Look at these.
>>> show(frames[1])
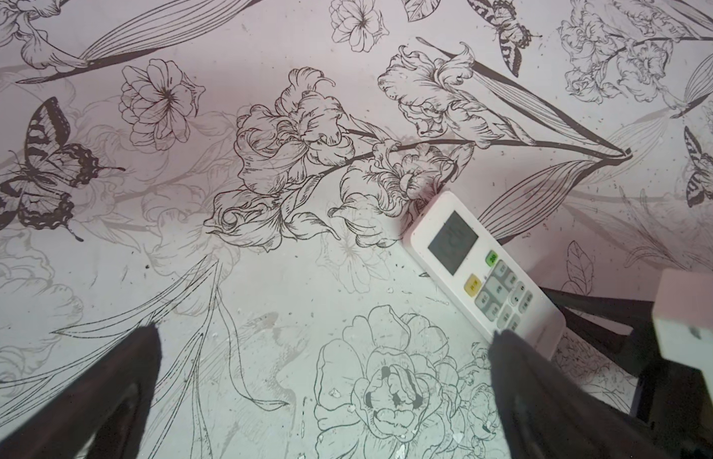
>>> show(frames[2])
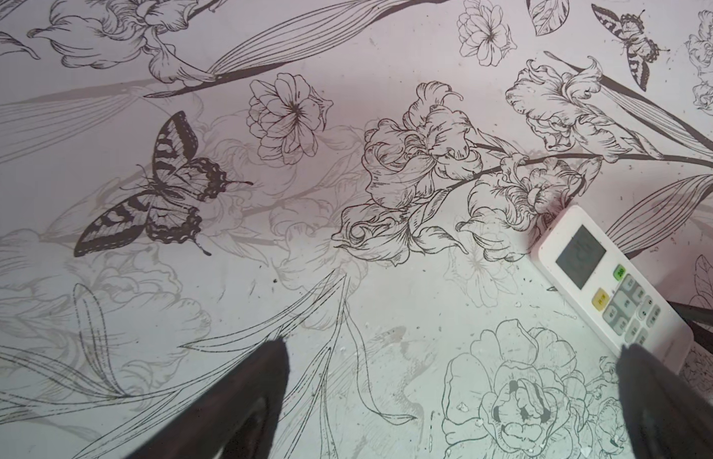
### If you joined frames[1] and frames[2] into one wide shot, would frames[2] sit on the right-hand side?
no

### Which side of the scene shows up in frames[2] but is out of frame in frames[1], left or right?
left

